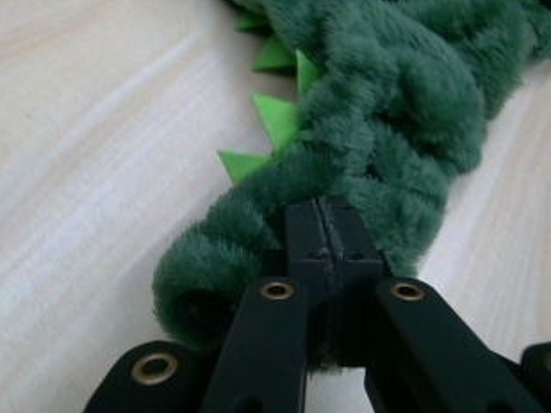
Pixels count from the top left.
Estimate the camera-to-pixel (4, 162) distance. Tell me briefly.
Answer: In camera coordinates, pixel (4, 162) has a depth of 4.3 inches.
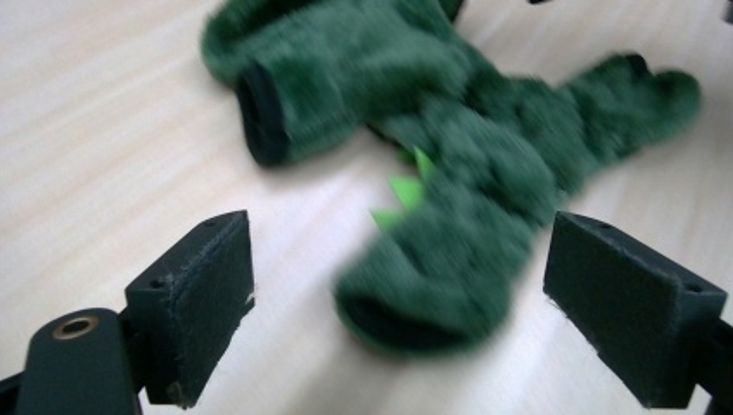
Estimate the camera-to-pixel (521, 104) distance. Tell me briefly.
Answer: In camera coordinates, pixel (521, 104) has a depth of 7.7 inches.
